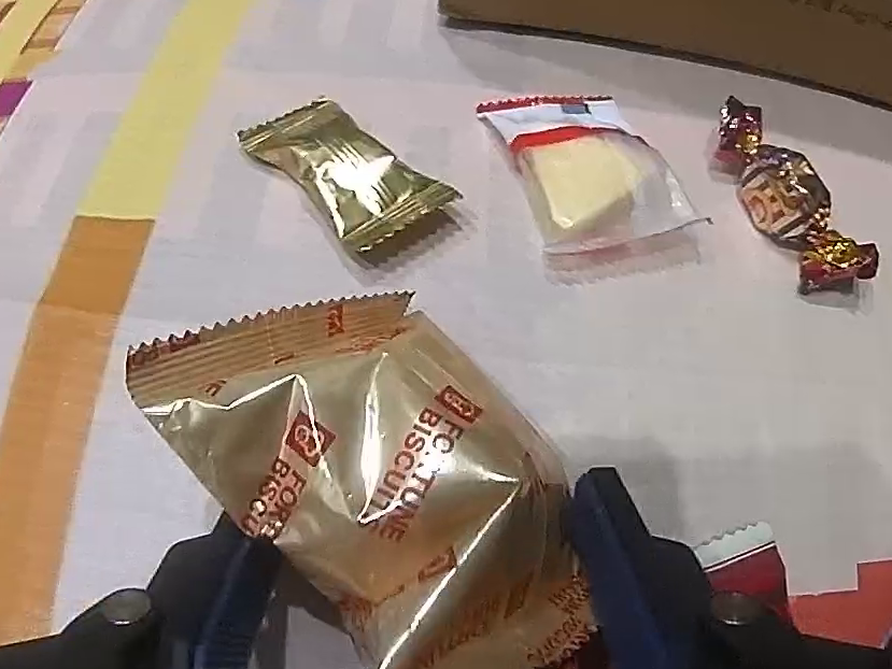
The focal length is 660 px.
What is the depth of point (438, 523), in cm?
8.7
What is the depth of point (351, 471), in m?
0.089
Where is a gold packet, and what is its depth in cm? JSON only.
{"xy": [343, 429], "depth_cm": 9.2}
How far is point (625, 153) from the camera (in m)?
0.162
